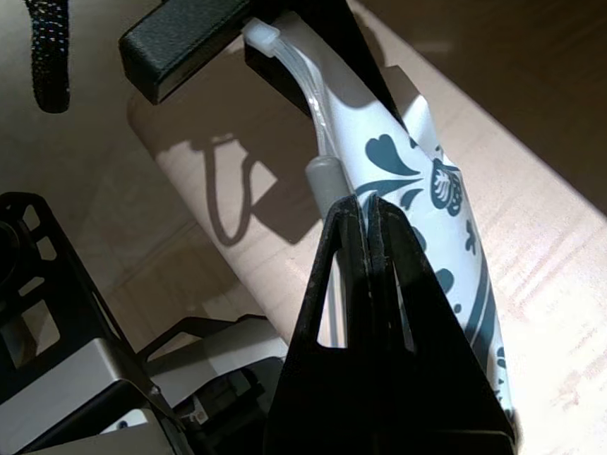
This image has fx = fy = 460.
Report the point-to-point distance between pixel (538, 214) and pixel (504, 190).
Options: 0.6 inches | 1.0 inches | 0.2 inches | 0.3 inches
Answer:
1.0 inches
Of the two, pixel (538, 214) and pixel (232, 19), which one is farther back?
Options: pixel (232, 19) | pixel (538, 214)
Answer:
pixel (538, 214)
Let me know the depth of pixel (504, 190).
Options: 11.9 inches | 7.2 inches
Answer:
11.9 inches
